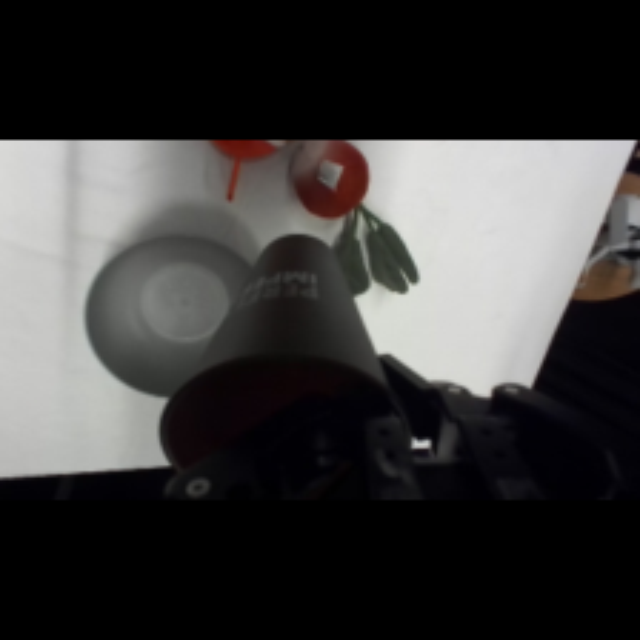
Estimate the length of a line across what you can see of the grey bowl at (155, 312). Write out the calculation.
Actual span ~ 15.5 cm
Opposite edges: (122, 378), (191, 240)
Span in the image = sqrt((191 - 122)**2 + (378 - 240)**2) = 154 px
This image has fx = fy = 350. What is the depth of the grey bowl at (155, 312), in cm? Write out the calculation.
Distance = focal length * actual span / span in the image = 350 * 15.5 / 154 = 35.2 cm
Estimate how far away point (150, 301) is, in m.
0.382
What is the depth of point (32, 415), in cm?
39.2
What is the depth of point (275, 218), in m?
0.399
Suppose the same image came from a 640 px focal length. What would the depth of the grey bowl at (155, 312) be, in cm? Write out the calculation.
Distance = focal length * actual span / span in the image = 640 * 15.5 / 154 = 64.4 cm
